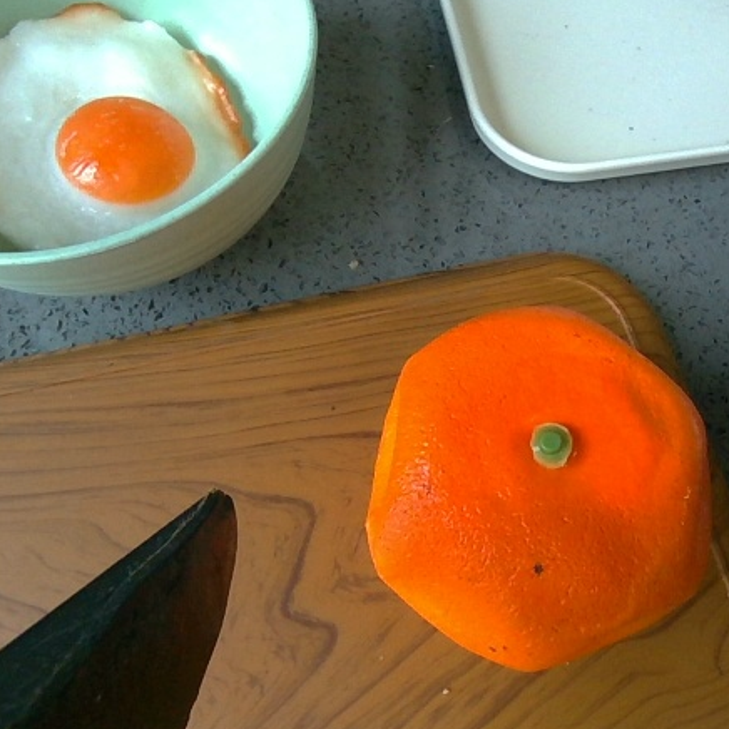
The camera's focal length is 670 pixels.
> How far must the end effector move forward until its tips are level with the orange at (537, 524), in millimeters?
8 mm
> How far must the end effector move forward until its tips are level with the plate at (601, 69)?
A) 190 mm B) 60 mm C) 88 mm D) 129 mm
A) 190 mm
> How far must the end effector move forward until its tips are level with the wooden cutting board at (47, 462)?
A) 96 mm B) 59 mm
B) 59 mm
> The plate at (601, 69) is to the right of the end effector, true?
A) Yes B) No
A) Yes
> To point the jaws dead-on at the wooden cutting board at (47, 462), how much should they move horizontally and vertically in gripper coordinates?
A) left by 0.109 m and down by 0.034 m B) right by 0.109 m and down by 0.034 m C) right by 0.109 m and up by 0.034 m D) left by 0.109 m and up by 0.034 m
A) left by 0.109 m and down by 0.034 m
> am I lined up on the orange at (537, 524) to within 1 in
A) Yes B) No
A) Yes
